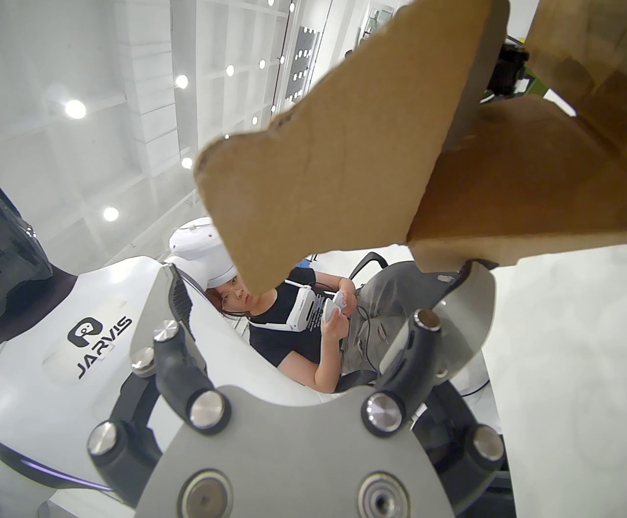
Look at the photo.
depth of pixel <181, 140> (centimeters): 460.4
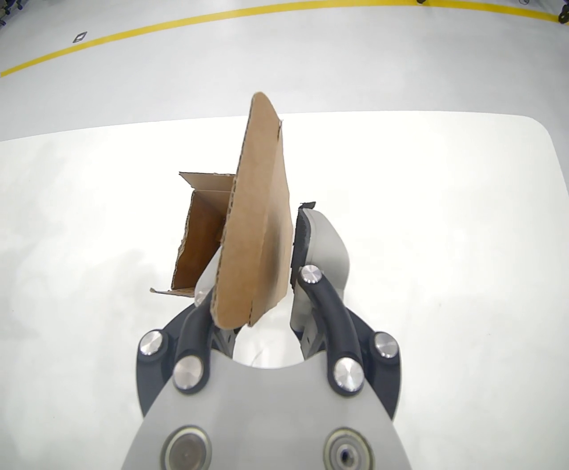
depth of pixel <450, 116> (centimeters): 24.4
